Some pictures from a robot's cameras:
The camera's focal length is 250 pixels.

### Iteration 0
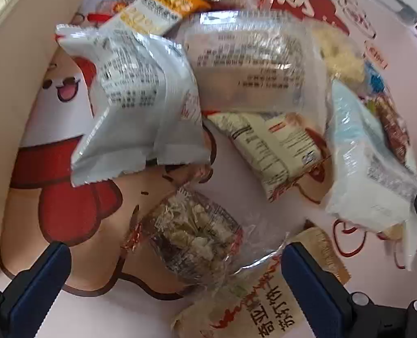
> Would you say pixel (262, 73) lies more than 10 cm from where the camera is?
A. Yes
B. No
A.

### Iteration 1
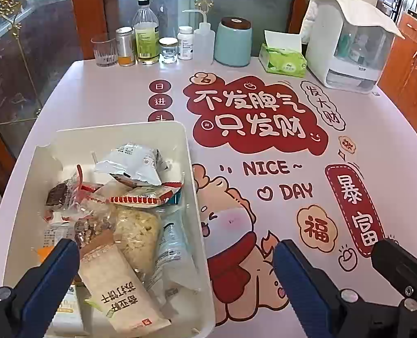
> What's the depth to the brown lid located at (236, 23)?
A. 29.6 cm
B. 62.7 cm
B.
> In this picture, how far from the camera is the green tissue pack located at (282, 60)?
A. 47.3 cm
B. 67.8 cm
B.
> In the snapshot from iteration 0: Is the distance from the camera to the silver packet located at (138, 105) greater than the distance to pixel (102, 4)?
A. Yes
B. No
B.
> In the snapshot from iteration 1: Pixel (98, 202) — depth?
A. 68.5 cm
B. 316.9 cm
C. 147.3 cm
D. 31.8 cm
D.
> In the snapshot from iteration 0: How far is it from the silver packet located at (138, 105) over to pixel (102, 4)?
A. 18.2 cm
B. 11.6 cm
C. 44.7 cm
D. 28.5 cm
A.
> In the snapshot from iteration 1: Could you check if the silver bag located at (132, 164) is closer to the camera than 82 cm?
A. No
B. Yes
B.
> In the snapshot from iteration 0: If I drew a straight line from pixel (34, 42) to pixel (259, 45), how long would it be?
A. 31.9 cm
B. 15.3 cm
B.
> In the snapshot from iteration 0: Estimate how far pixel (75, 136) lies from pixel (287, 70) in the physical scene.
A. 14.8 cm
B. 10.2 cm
A.
